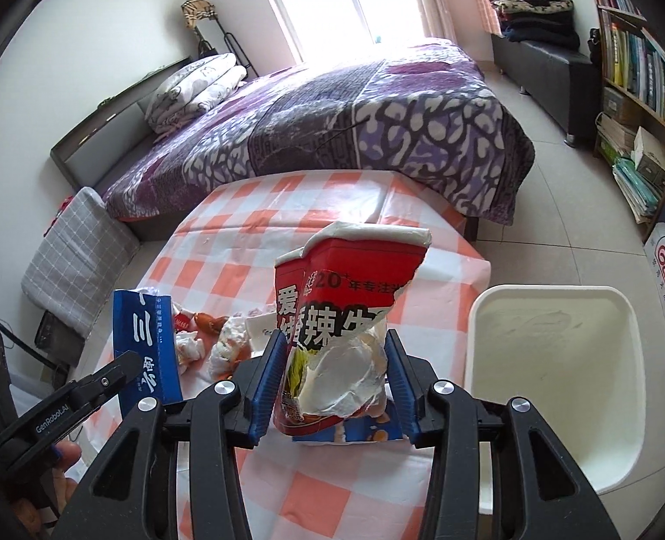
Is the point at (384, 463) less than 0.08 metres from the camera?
no
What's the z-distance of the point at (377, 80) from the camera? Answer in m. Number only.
0.532
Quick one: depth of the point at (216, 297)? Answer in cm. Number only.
36.7
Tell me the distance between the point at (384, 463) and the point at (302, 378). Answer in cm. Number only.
15.5
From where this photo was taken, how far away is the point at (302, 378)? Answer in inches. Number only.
3.9
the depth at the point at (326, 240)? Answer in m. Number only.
0.097
